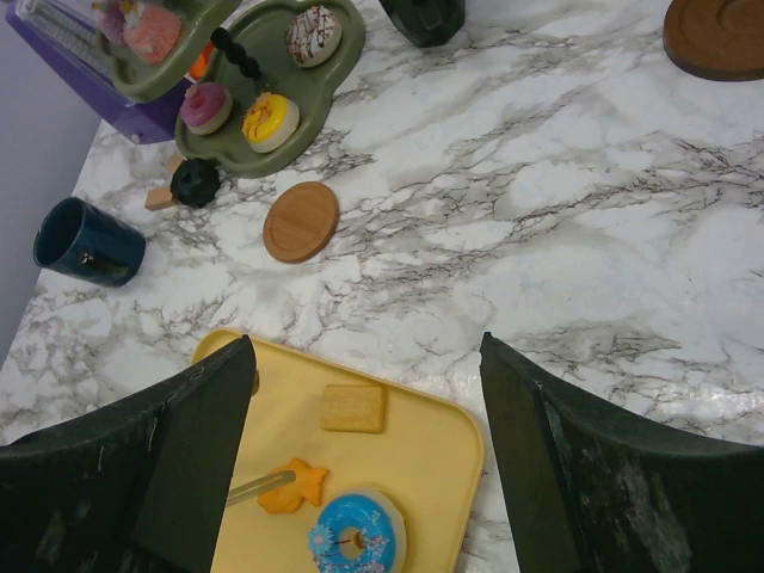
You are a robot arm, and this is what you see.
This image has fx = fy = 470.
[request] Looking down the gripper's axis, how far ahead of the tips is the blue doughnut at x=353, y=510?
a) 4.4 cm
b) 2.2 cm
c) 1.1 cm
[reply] c) 1.1 cm
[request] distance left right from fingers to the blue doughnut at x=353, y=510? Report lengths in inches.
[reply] 0.6 in left
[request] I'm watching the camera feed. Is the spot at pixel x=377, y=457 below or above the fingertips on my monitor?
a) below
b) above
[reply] a) below
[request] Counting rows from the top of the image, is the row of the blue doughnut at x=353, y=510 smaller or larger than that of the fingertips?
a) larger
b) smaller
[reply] a) larger
